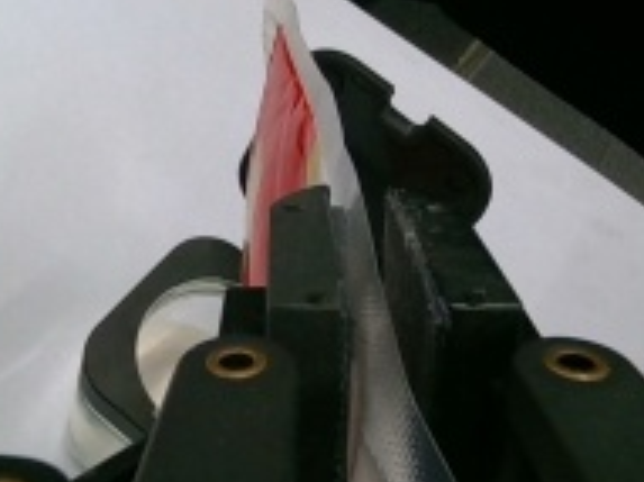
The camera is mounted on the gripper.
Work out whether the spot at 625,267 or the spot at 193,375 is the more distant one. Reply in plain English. Of the spot at 625,267 and the spot at 193,375, the more distant from the viewpoint is the spot at 625,267.
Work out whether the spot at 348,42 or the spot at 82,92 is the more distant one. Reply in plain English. Of the spot at 348,42 and the spot at 82,92, the more distant from the viewpoint is the spot at 348,42.
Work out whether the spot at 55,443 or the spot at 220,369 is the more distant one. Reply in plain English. Of the spot at 55,443 and the spot at 220,369, the more distant from the viewpoint is the spot at 55,443.
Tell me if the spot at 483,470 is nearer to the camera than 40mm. Nope
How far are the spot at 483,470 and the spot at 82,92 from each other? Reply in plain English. Between the spot at 483,470 and the spot at 82,92, the distance is 337mm.
